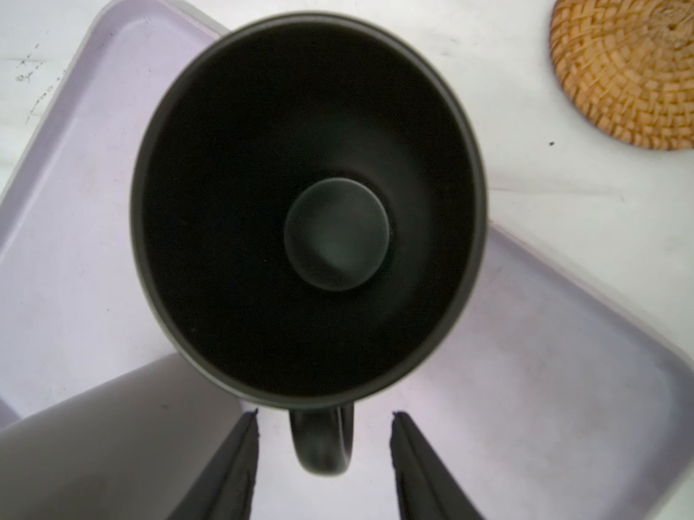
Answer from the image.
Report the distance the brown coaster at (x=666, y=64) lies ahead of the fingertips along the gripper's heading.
11.2 cm.
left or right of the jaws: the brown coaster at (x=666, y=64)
Right.
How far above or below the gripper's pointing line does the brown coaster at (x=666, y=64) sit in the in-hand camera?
Up by 10.0 cm.
